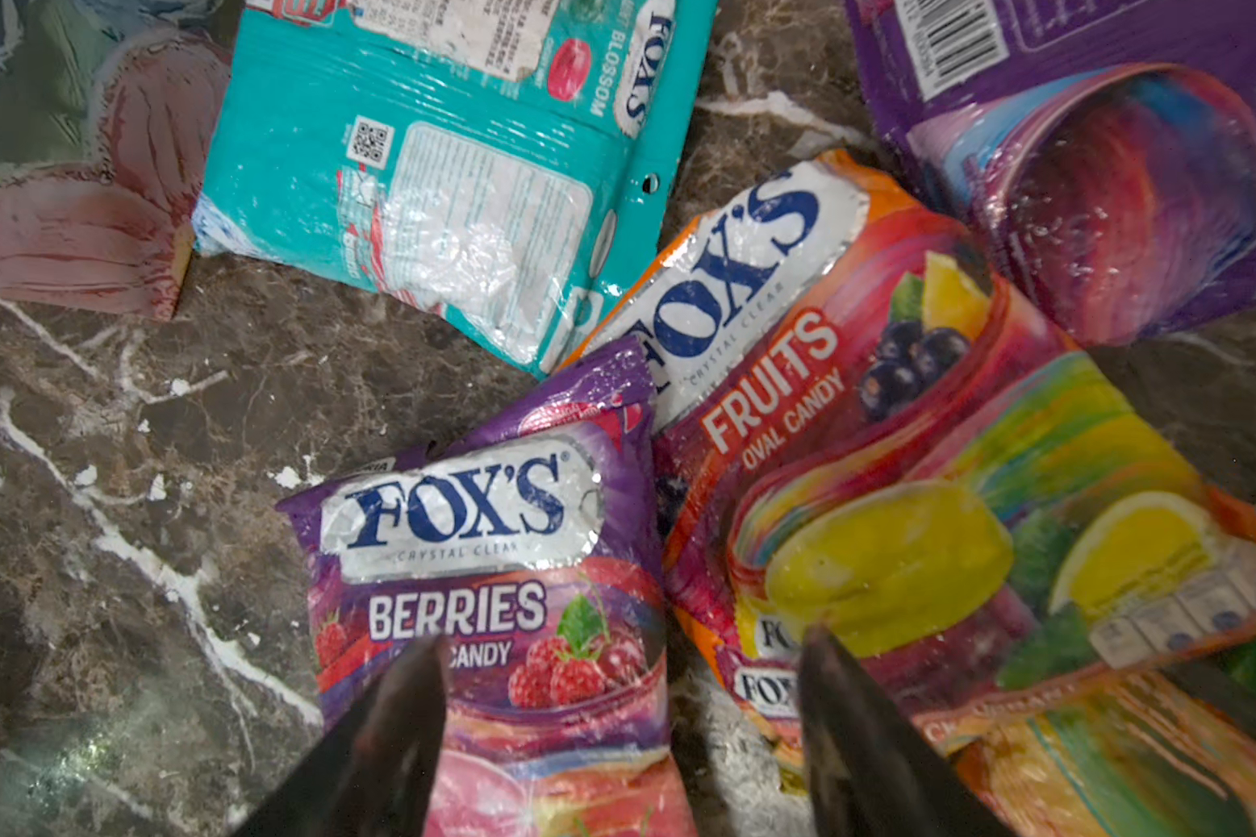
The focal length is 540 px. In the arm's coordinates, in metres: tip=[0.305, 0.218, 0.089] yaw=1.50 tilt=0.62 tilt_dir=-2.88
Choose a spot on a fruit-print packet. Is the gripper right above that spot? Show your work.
Fruit-print packet: at (915, 480)
Going straight down, the gripper lands at: (655, 599)
Offset right in the picture ≈ 0.056 m
Offset up in the picture ≈ 0.028 m
Picture right, in the arm's axes = (cos(yaw), sin(yaw)) = (cos(1.50), sin(1.50)) = (0.071, 0.997)
Picture up, in the arm's axes = (-sin(yaw), cos(yaw)) = (-0.997, 0.071)
Move = offset right × picture right + offset up × picture up = 0.056 × (0.071, 0.997) + 0.028 × (-0.997, 0.071) = (-0.024, 0.058) m
Goal = tip + move = (0.305, 0.218) + (-0.024, 0.058) = (0.281, 0.276) m
Length of the move = √((-0.024)² + 0.058²) = 0.063 m
Lined up (within 0.02 m)? 0.063 ≥ 0.02, so no
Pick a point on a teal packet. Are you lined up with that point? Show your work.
Teal packet: at (447, 153)
Going straight down, the gripper lands at: (655, 599)
Offset right in the picture ≈ -0.064 m
Offset up in the picture ≈ 0.114 m
Picture right, in the arm's axes = (cos(yaw), sin(yaw)) = (cos(1.50), sin(1.50)) = (0.071, 0.997)
Picture up, in the arm's axes = (-sin(yaw), cos(yaw)) = (-0.997, 0.071)
Move = offset right × picture right + offset up × picture up = -0.064 × (0.071, 0.997) + 0.114 × (-0.997, 0.071) = (-0.118, -0.056) m
Goal = tip + move = (0.305, 0.218) + (-0.118, -0.056) = (0.187, 0.162) m
Length of the move = √((-0.118)² + (-0.056)²) = 0.131 m
Lined up (within 0.02 m)? 0.131 ≥ 0.02, so no
